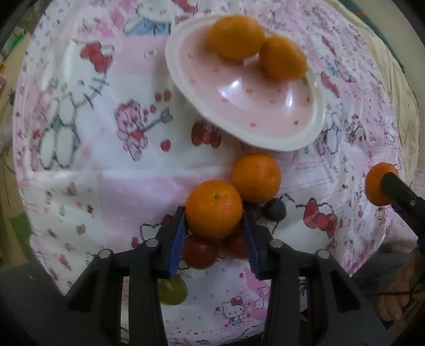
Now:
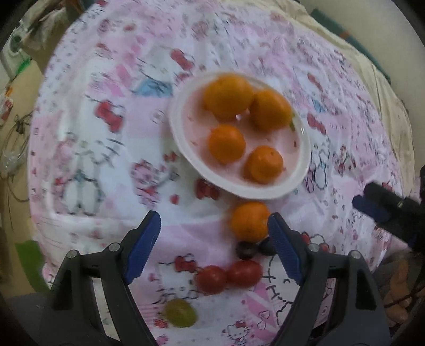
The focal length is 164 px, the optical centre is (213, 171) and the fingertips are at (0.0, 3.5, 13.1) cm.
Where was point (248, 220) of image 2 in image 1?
[254, 175]
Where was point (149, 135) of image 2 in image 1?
[141, 72]
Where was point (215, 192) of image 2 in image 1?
[216, 137]
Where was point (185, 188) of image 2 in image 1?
[179, 132]
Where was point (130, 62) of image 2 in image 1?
[126, 6]
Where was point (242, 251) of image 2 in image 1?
[243, 214]
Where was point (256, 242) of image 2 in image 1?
[260, 204]
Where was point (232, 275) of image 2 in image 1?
[229, 243]
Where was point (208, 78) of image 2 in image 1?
[214, 18]
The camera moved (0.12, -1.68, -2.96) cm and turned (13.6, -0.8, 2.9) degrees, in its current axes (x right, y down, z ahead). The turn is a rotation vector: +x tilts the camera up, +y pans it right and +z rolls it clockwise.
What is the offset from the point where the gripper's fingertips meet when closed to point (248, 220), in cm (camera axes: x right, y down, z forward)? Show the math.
Same point in image 1: (254, 175)
Lens distortion: too large to triangulate
Estimated depth: about 15.0 cm
Right of the camera: about 3.4 cm
Down from the camera: about 4.7 cm
From the fingertips = (right, down, depth) - fingertips = (3.4, 4.7, 15.0) - (0.0, 3.5, 13.1) = (3.4, 1.2, 1.9) cm
Is that point where the fingertips would close? no
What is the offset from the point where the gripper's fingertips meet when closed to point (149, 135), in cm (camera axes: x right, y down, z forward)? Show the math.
Same point in image 1: (141, 72)
Lens distortion: too large to triangulate
Estimated depth: about 16.9 cm
Right of the camera: about -7.0 cm
Down from the camera: about -4.0 cm
From the fingertips = (right, down, depth) - fingertips = (-7.0, -4.0, 16.9) - (0.0, 3.5, 13.1) = (-7.0, -7.5, 3.8) cm
Is that point where the fingertips would close? no
